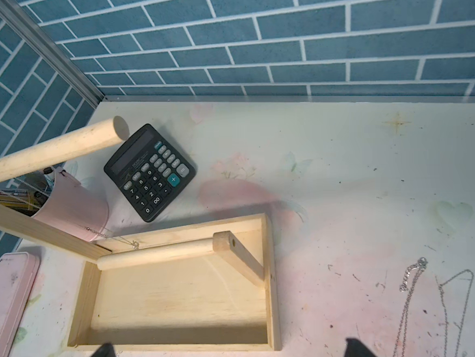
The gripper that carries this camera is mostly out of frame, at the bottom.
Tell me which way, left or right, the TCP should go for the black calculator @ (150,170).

left

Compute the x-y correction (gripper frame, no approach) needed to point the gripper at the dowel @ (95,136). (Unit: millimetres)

left 94 mm, up 34 mm

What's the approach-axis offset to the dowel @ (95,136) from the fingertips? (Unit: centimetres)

13 cm

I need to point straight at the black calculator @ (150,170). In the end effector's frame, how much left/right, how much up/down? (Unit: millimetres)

left 133 mm, down 94 mm

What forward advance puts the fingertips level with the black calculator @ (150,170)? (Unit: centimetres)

39 cm

